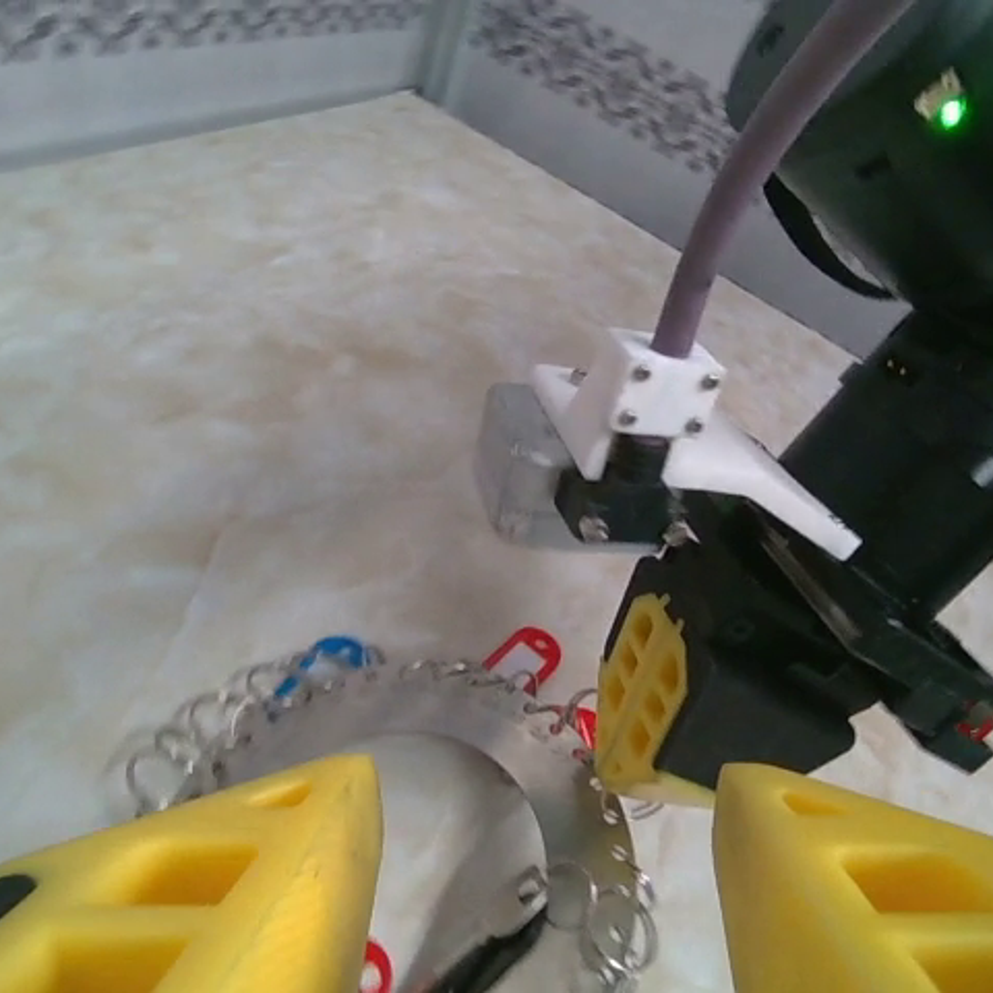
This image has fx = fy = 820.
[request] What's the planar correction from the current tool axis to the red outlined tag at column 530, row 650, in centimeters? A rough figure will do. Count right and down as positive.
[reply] -1, 13
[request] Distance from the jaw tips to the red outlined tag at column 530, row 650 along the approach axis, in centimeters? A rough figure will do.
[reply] 20
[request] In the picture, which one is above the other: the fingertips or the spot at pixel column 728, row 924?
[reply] the fingertips
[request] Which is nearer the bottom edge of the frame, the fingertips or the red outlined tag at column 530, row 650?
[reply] the fingertips
